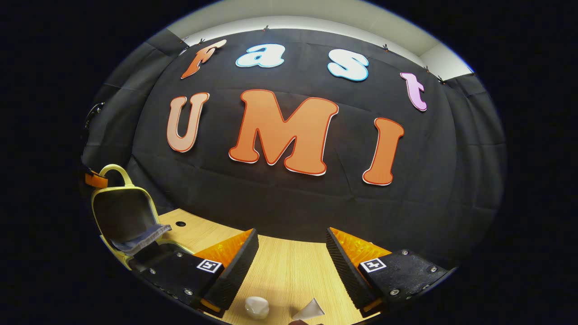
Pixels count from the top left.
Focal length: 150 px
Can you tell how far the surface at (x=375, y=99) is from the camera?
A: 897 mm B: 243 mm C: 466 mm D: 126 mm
C: 466 mm
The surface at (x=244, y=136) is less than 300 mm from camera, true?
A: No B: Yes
A: No
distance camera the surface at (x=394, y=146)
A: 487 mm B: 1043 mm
A: 487 mm
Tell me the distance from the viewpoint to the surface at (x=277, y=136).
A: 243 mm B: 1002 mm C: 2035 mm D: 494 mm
D: 494 mm
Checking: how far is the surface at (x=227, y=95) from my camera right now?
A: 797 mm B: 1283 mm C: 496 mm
C: 496 mm
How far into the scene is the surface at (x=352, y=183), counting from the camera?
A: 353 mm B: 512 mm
B: 512 mm
